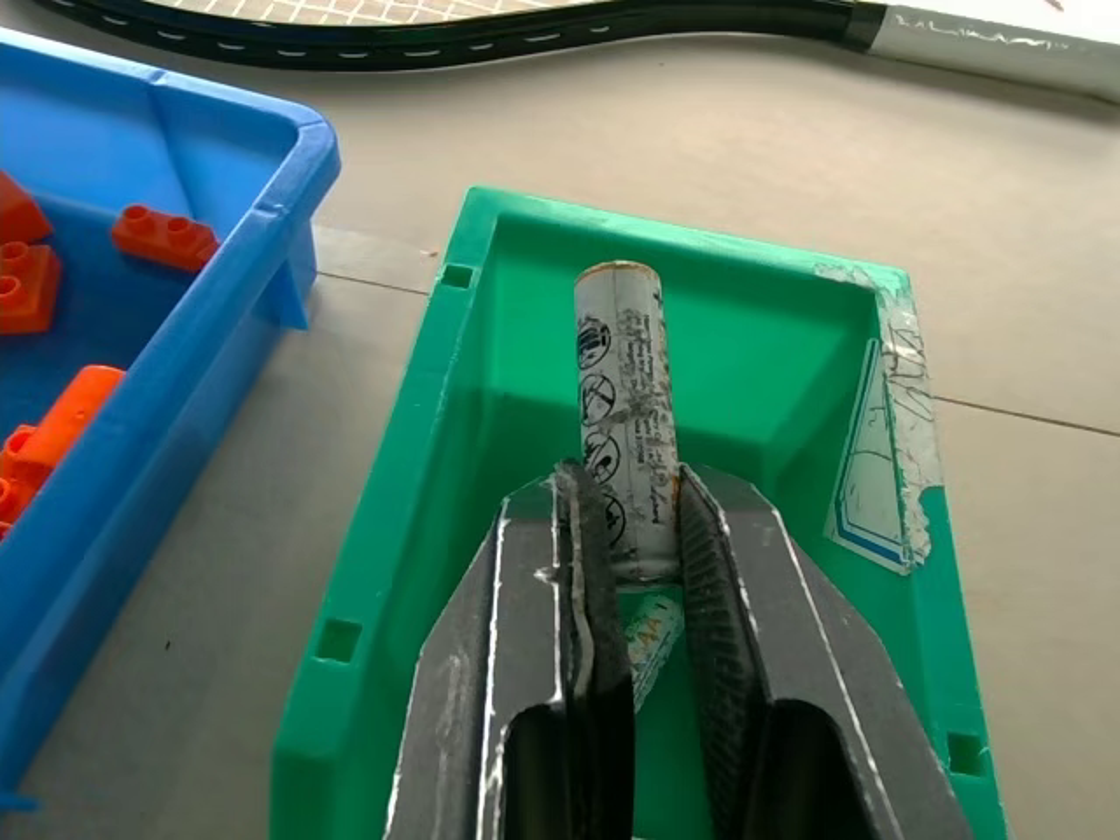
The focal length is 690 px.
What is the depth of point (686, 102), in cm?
35.5
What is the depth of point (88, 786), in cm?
15.7
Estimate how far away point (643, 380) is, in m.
0.105
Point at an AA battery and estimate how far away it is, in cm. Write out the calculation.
Location: (627, 427)
Opposite edges: (582, 427), (672, 418)
Apparent size = √((672 - 582)² + (427 - 418)²) = 90 px
Physical size ≈ 1.3 cm
Depth = focal length · physical size / apparent size = 690 · 1.3 / 90 = 10.0 cm
